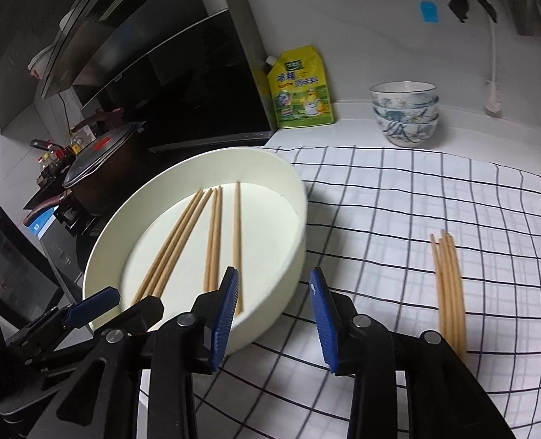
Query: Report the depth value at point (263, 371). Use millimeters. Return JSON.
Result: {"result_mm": 186}
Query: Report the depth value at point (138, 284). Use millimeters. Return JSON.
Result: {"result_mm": 275}
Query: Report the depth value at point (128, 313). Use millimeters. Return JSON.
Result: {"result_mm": 120}
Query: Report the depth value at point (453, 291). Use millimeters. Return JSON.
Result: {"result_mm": 176}
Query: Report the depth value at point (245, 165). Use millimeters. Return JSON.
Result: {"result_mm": 330}
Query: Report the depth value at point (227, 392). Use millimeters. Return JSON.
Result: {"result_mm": 177}
